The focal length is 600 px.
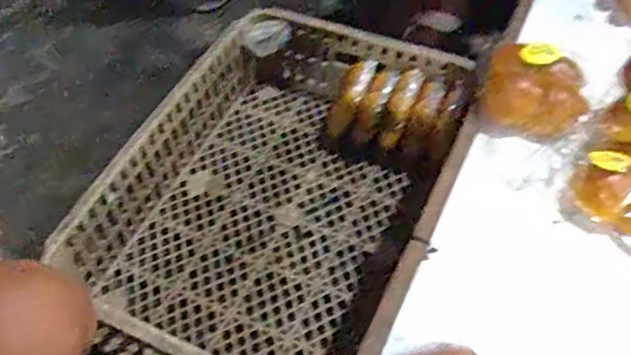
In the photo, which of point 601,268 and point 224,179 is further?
point 224,179

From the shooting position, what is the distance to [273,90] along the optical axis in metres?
1.050

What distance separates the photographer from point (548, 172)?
598mm

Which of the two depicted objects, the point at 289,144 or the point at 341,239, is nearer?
the point at 341,239

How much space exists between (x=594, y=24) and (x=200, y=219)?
58.1cm

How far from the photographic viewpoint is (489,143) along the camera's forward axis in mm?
603

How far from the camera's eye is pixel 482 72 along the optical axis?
0.897 m

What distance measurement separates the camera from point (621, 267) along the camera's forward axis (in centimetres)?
53.7

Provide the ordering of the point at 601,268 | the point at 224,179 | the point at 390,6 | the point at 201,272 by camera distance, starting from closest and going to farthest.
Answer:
the point at 601,268, the point at 201,272, the point at 224,179, the point at 390,6

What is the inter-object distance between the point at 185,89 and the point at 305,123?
21.9 cm

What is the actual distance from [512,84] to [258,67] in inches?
19.40

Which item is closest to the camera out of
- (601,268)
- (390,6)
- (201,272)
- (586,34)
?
(601,268)

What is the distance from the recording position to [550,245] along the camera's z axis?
558 mm

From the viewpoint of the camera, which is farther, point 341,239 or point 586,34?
point 341,239

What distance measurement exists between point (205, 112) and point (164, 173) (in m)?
0.125

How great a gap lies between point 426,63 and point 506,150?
0.367 metres

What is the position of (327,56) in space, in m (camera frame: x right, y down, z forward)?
(0.019, -0.204, 1.026)

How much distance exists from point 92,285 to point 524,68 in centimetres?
60.7

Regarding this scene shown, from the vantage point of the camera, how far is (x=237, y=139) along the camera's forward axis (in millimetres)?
972

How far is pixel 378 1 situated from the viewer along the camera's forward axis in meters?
1.260

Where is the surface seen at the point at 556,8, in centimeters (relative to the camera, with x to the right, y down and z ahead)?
(28.9, -20.3, 75.8)

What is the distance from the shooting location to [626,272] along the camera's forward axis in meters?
0.534

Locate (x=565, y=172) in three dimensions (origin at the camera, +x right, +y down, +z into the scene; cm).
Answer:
(23.3, -0.4, 58.2)
